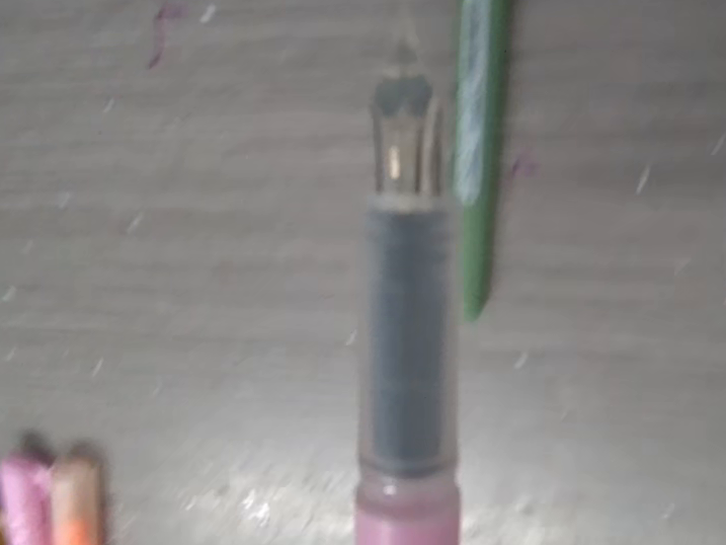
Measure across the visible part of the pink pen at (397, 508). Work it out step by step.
Physical size ≈ 1.1 cm
Edges: (356, 508), (459, 508)
Size in pixels = 459 - 356 = 103 px
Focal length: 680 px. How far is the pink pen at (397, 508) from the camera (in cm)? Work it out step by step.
Distance from the camera = focal length * physical size / size in pixels = 680 * 1.1 / 103 = 7.3 cm
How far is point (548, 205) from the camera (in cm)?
17.1
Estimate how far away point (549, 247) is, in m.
0.174
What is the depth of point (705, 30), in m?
0.152
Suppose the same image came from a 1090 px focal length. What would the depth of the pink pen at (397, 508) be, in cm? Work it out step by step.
Distance from the camera = focal length * physical size / size in pixels = 1090 * 1.1 / 103 = 11.6 cm
